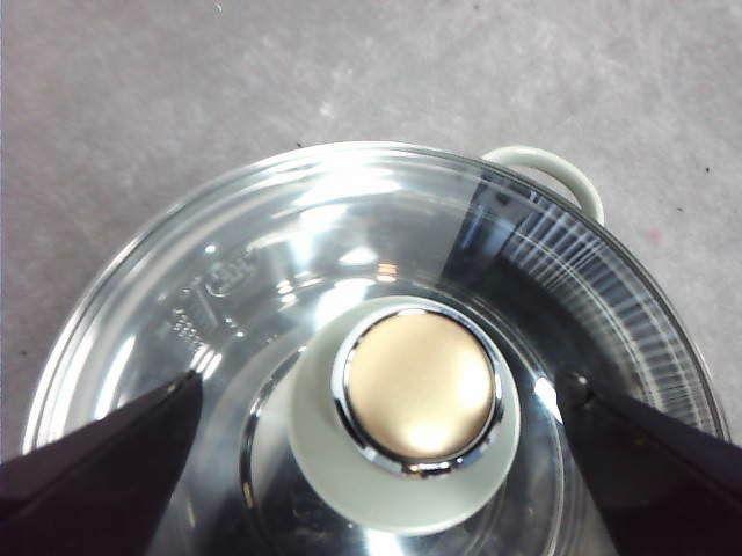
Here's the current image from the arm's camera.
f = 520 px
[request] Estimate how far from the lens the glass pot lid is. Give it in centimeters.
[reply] 23.6 centimetres.
